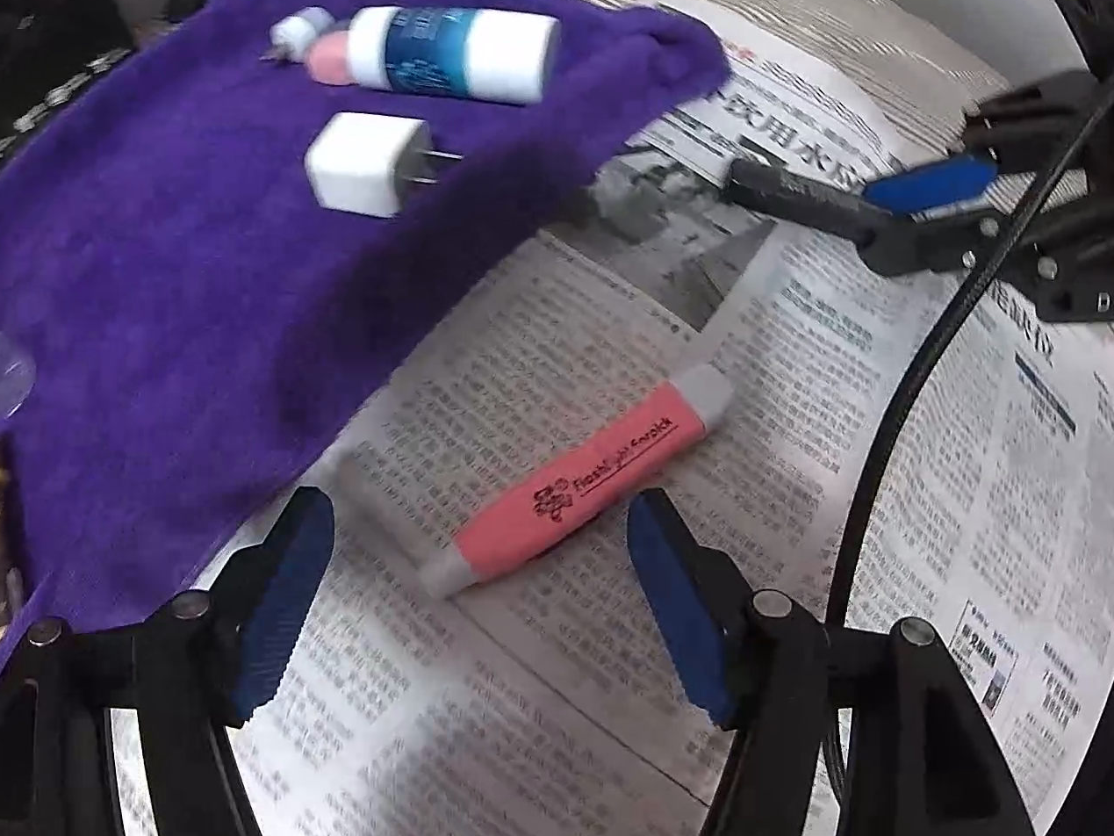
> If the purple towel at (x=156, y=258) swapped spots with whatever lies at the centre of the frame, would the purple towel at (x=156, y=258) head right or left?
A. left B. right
B. right
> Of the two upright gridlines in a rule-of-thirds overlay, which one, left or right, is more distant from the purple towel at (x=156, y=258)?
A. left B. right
B. right
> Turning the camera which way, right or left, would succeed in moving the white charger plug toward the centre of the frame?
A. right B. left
B. left
